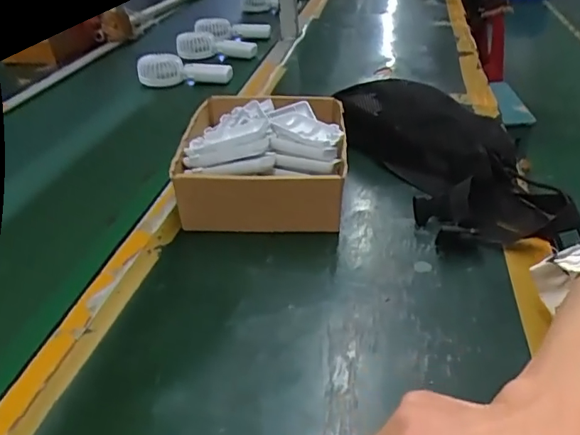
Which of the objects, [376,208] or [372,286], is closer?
[372,286]

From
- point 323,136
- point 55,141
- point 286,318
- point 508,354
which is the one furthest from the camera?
point 55,141

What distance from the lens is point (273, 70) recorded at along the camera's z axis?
0.987 metres

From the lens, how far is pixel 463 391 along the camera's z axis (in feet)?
1.170

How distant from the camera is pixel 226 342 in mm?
405

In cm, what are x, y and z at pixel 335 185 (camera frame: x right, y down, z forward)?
(4.6, -3.2, 49.1)

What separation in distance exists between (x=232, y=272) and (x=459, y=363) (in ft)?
0.730

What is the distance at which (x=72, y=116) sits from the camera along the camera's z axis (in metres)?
1.068

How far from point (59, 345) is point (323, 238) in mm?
270

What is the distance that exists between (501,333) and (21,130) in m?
1.078

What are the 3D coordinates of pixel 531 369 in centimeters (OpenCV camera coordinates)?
(12.1, 7.6, 24.4)

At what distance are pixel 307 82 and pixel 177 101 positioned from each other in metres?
0.312

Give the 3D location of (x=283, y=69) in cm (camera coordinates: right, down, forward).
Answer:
(-1.3, -31.8, 104.3)

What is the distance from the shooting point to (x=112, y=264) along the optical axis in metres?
0.493

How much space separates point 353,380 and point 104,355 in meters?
0.198

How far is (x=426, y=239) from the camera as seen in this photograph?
508 millimetres

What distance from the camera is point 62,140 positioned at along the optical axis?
1.106m

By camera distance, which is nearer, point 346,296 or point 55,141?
point 346,296

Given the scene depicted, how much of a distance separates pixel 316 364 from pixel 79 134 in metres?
0.923

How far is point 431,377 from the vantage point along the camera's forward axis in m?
0.367

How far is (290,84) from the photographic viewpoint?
109.2 cm

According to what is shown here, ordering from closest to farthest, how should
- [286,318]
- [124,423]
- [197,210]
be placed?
[124,423], [286,318], [197,210]

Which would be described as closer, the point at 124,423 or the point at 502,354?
the point at 124,423
